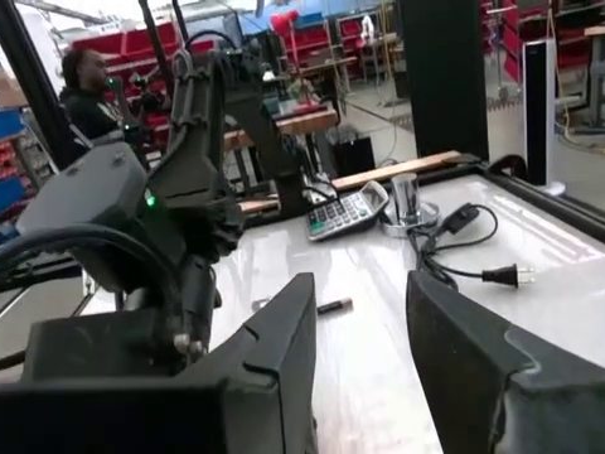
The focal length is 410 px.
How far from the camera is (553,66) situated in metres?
2.286

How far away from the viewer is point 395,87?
5032mm

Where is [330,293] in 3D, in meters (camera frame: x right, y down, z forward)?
(0.036, 0.083, 0.514)

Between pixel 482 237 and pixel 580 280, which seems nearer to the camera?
pixel 580 280

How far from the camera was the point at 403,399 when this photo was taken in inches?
13.36

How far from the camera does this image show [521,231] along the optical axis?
53.7 centimetres

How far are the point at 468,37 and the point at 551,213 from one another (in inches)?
94.07

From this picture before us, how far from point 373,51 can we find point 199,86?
4878 millimetres

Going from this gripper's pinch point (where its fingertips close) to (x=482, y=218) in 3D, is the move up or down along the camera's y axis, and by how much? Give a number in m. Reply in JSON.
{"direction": "up", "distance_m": 0.030}

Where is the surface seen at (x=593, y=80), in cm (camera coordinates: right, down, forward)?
(249.5, -126.0, 337.3)

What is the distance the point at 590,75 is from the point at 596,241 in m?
3.847

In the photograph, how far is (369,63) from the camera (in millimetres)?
4802

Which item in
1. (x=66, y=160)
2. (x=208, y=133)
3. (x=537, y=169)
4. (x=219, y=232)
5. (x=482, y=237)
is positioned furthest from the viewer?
(x=537, y=169)

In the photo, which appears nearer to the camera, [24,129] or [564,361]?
[564,361]

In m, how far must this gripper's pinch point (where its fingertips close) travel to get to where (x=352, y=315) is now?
0.363

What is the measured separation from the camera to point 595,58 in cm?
335.3

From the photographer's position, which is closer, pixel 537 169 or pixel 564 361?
pixel 564 361

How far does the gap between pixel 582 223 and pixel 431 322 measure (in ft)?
1.760

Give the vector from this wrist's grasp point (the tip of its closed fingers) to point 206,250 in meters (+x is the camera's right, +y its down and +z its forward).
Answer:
(-0.082, -0.002, 0.179)

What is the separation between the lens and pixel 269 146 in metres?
0.685

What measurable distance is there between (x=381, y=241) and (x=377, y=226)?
5.3 centimetres

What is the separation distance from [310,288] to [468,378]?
0.127ft

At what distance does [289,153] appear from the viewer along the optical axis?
0.712 meters

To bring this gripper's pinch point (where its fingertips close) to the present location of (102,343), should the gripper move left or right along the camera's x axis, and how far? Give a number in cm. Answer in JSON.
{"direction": "left", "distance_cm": 9.8}

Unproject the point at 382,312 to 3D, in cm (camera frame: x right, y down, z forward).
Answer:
(9.0, 9.5, 45.4)

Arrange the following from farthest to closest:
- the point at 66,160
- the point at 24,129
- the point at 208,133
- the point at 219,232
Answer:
1. the point at 24,129
2. the point at 66,160
3. the point at 208,133
4. the point at 219,232

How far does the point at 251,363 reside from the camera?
0.204 feet
